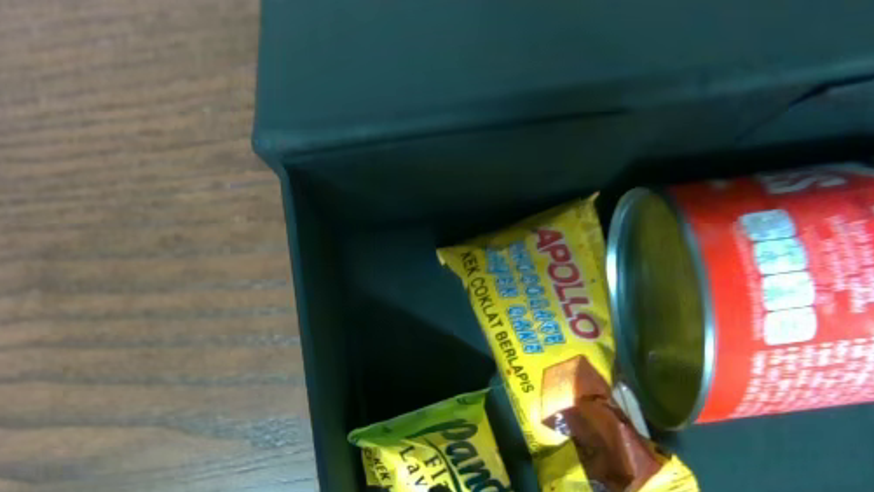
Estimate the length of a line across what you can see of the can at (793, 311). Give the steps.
Actual size ≈ 5.9 cm
Edge pixels: (775, 173), (806, 409)
Size in pixels = √((806 - 775)² + (409 - 173)²) = 238 px
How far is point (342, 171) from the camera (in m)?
0.136
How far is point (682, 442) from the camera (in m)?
0.192
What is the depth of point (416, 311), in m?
0.198
